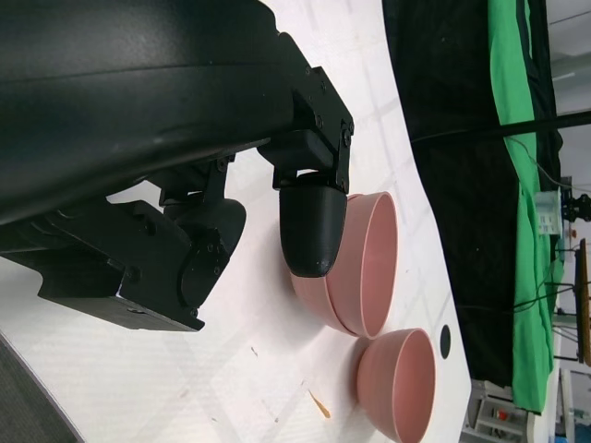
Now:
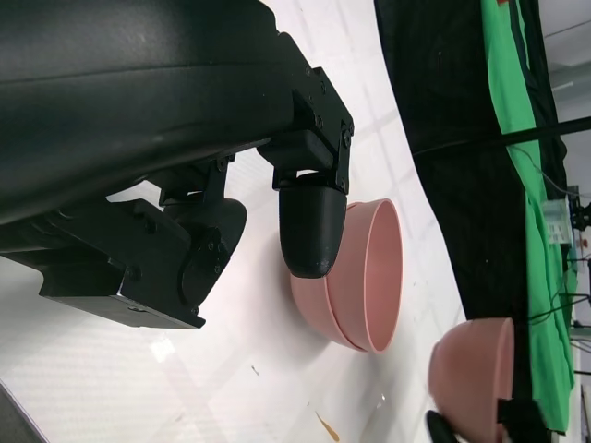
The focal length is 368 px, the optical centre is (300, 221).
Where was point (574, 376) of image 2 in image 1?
[554, 360]
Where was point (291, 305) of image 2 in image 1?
[289, 290]
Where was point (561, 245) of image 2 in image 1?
[551, 236]
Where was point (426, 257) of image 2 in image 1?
[419, 244]
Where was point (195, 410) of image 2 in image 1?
[198, 387]
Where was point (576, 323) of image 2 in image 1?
[560, 311]
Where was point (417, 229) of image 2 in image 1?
[412, 217]
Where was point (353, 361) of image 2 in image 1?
[346, 344]
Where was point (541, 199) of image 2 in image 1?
[534, 191]
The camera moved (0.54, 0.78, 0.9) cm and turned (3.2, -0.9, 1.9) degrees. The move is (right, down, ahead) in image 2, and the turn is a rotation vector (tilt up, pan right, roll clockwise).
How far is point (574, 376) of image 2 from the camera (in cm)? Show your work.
In image 1: (554, 360)
Lens distortion: small
With the camera's turn undone = (554, 360) rotated by (-3.2, 0.9, -1.9) degrees = (574, 377)
Parallax in y = 377 − 376 = 1 px, too small to triangulate
Depth by eye ≈ 106.0 cm
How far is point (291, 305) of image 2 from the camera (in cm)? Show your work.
In image 1: (289, 290)
Lens distortion: small
With the camera's turn undone = (289, 290) rotated by (-3.2, 0.9, -1.9) degrees = (297, 312)
Parallax in y = 312 − 305 = 7 px, too small to triangulate
Depth by eye ≈ 30.4 cm
